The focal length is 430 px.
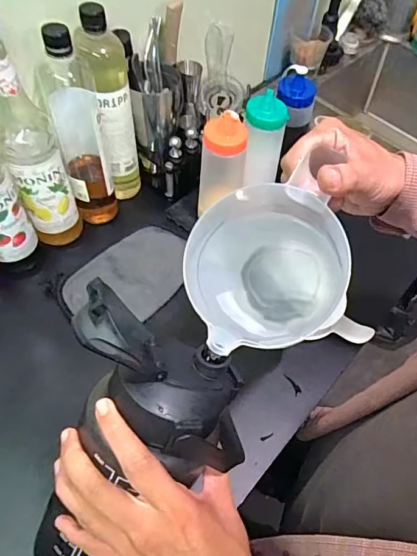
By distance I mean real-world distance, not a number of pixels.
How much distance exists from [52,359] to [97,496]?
35.6 cm

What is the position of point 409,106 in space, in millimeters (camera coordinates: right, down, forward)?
(554, -464, 1179)

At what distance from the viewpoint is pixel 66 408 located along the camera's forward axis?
55.9 centimetres

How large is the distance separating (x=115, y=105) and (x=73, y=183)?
12.4 centimetres

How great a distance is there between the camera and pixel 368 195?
0.336 meters

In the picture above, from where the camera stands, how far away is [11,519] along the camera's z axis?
1.559 ft

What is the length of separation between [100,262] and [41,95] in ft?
0.743

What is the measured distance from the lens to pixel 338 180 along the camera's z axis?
0.970 feet

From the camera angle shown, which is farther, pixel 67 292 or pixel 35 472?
pixel 67 292

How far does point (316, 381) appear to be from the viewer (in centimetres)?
58.1

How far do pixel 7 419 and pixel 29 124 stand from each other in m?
0.379

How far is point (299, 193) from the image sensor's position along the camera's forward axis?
33.2cm

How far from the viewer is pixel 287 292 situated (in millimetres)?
477

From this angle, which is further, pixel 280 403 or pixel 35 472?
pixel 280 403

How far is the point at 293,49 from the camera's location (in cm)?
93.9

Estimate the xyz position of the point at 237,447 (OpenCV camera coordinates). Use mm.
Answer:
(26, 147, 356)

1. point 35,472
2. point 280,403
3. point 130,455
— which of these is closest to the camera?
point 130,455

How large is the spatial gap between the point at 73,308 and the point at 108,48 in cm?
34.0

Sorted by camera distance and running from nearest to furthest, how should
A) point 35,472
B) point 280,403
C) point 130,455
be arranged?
point 130,455, point 35,472, point 280,403

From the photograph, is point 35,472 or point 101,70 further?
point 101,70

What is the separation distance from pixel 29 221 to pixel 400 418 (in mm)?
544

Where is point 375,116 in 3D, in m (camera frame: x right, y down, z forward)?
(0.483, -0.455, 1.238)

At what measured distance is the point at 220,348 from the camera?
31.5cm
